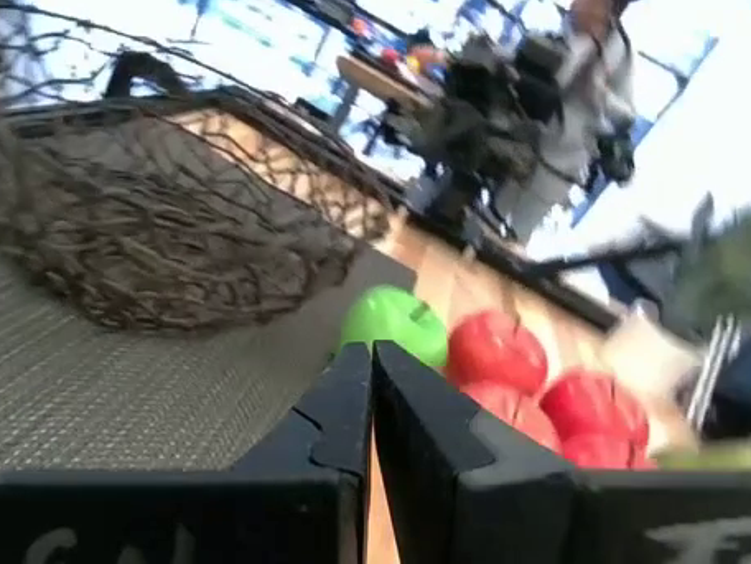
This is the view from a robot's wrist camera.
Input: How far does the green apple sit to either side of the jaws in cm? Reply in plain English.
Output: 4.0 centimetres right or so.
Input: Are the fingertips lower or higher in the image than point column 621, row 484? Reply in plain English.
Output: In the image, the fingertips appear higher than point column 621, row 484.
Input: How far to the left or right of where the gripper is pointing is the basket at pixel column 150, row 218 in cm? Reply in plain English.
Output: From here, 8.7 centimetres left.
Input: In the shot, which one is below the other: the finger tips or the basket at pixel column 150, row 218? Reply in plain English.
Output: In the shot, the finger tips are below the basket at pixel column 150, row 218.
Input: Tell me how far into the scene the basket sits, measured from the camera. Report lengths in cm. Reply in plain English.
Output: It's 24.0 centimetres away.
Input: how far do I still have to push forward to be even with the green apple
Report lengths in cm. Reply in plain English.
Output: I'd say 23.2 centimetres.
